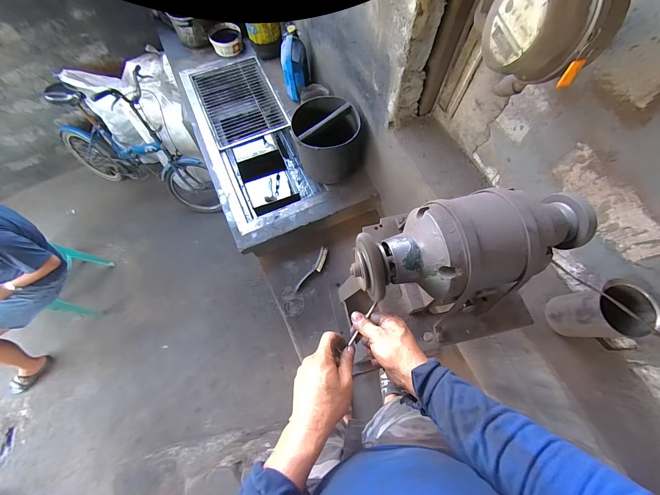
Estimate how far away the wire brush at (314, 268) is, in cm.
139.0
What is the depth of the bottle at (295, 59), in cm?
149.4
